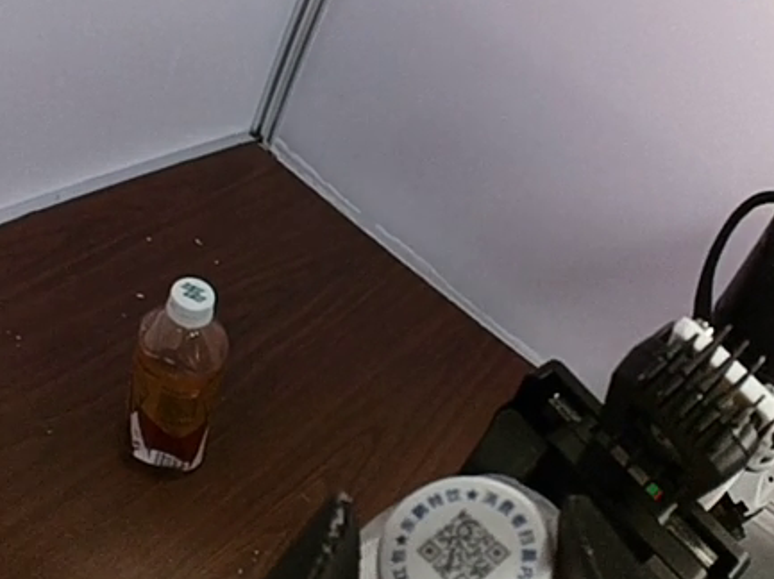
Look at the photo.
whats the distance to the amber bottle from the gripper fingers
Measure in m. Leave out the unit.
0.333
